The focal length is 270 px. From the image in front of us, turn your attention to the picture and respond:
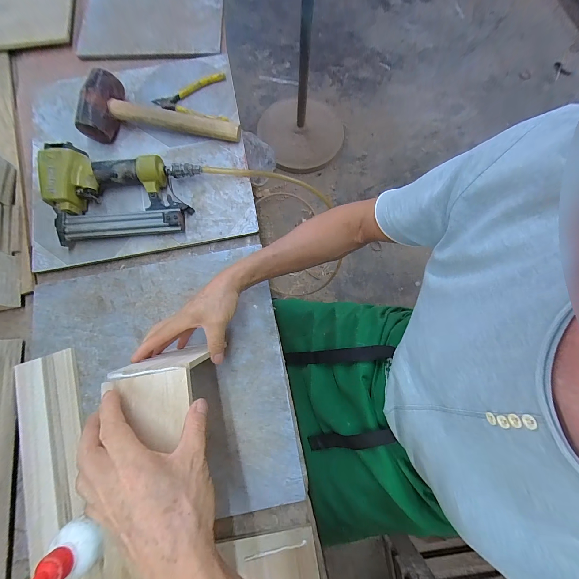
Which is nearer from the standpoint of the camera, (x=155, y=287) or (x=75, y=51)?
(x=155, y=287)

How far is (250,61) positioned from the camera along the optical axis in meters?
1.376

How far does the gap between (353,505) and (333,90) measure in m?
1.587

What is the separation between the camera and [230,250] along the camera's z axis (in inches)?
18.50

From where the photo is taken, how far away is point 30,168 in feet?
1.685

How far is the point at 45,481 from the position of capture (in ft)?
1.304

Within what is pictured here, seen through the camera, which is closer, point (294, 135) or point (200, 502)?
point (200, 502)

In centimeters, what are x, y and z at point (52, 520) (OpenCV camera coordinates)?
(-33.2, 32.5, 37.9)

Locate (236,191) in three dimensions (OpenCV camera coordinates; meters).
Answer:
(-0.097, -0.178, 0.488)

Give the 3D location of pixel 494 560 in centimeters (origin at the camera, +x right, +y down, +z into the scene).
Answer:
(17.0, 22.4, 21.9)

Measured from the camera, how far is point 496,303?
203mm

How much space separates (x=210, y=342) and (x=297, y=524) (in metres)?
0.290

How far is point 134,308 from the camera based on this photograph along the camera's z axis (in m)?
0.453

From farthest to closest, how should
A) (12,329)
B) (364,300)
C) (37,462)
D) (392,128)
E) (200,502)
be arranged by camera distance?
(392,128) > (364,300) > (12,329) > (37,462) > (200,502)

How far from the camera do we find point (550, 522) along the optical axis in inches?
7.06

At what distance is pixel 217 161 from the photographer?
0.503 meters

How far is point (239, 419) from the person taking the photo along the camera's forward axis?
407 millimetres

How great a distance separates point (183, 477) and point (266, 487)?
231mm

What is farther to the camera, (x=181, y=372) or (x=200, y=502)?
(x=181, y=372)

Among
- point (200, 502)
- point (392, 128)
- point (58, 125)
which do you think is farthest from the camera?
point (392, 128)

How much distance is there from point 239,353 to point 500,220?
367 mm

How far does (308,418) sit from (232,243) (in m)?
0.393

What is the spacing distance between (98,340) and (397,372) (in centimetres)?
46.3
